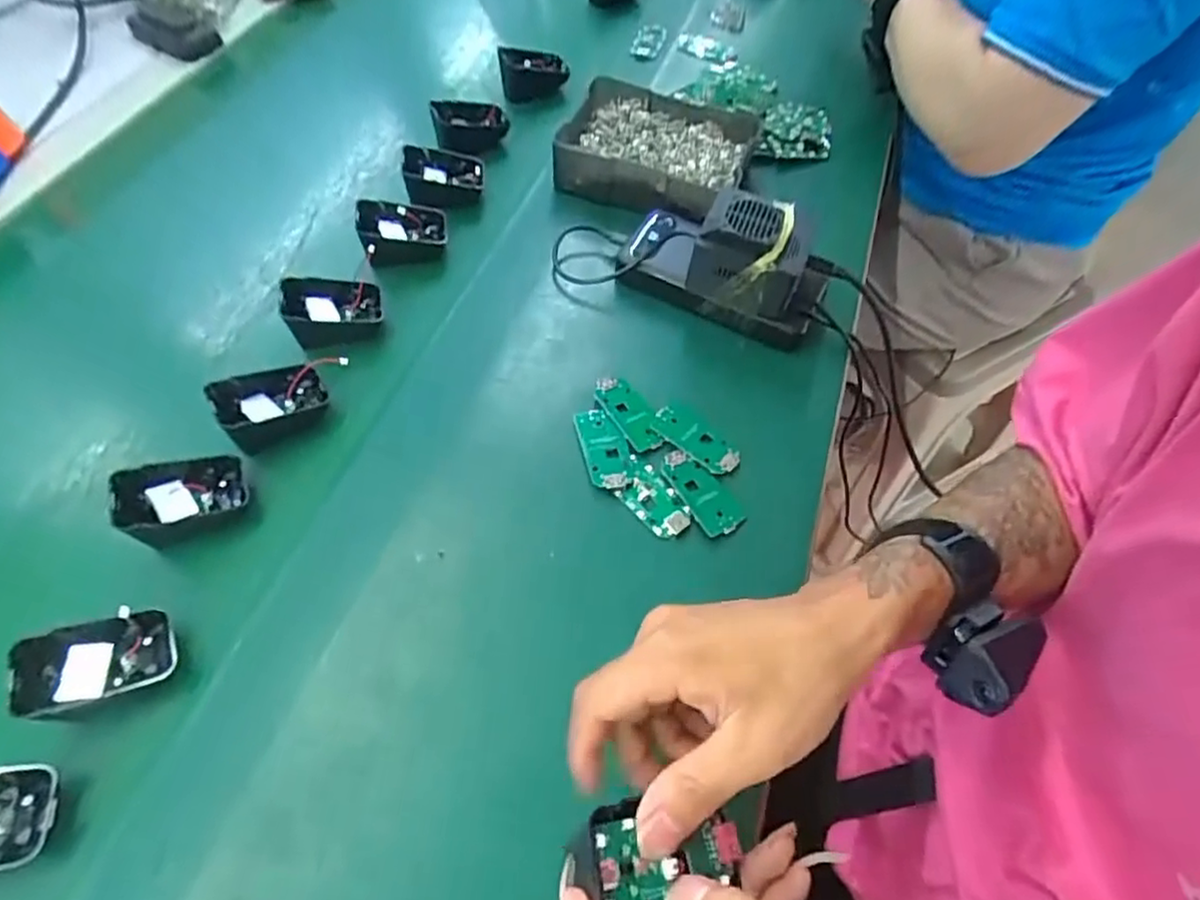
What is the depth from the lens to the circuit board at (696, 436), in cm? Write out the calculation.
Edge pixels: (655, 412), (736, 467)
True span parallel to the image plane ≈ 6.7 cm
Span in the image = √((736 − 655)² + (467 − 412)²) = 98 px
Focal length ≈ 660 px
Depth = focal length × true span / span in the image = 660 × 6.7 / 98 = 45.1 cm
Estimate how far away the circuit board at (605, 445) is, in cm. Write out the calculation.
Edge pixels: (591, 409), (618, 490)
True span parallel to the image plane ≈ 5.7 cm
Span in the image = √((618 − 591)² + (490 − 409)²) = 85 px
Depth = focal length × true span / span in the image = 660 × 5.7 / 85 = 44.3 cm
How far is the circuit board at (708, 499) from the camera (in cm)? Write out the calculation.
Edge pixels: (669, 451), (732, 533)
True span parallel to the image plane ≈ 6.7 cm
Span in the image = √((732 − 669)² + (533 − 451)²) = 103 px
Depth = focal length × true span / span in the image = 660 × 6.7 / 103 = 42.9 cm
